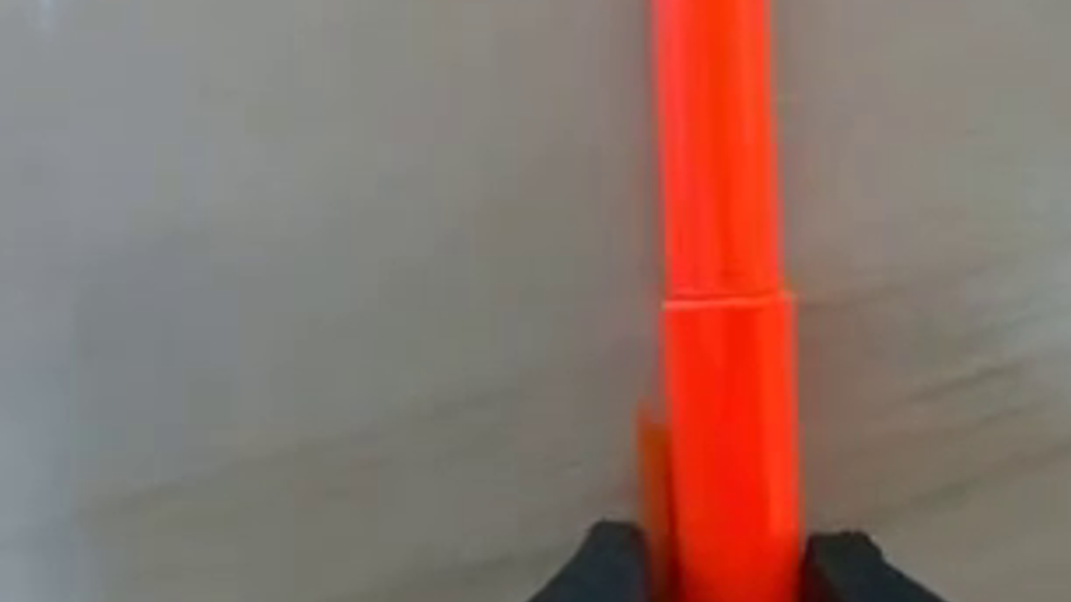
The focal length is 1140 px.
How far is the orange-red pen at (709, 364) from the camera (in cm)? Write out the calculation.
Real size ≈ 1.2 cm
Opposite edges: (660, 366), (793, 361)
Apparent size = √((793 - 660)² + (366 - 361)²) = 133 px
Depth = focal length × real size / apparent size = 1140 × 1.2 / 133 = 10.3 cm
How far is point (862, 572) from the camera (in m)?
0.094
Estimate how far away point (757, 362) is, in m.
0.100
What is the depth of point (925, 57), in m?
0.109
